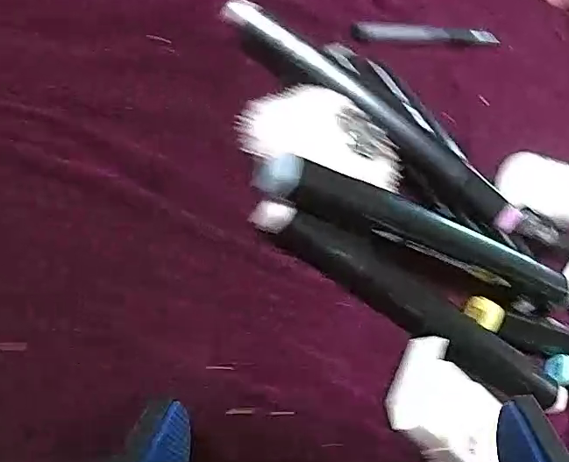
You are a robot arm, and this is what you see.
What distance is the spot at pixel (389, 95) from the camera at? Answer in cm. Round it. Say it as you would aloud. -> twenty-two centimetres
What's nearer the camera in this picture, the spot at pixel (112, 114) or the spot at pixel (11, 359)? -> the spot at pixel (11, 359)
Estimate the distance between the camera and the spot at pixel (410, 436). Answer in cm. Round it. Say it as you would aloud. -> seventeen centimetres
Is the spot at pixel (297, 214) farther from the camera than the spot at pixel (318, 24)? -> no
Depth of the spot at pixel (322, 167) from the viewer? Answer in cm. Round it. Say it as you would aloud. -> seventeen centimetres
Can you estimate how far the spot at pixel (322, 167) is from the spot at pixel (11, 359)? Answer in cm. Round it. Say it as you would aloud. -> eleven centimetres
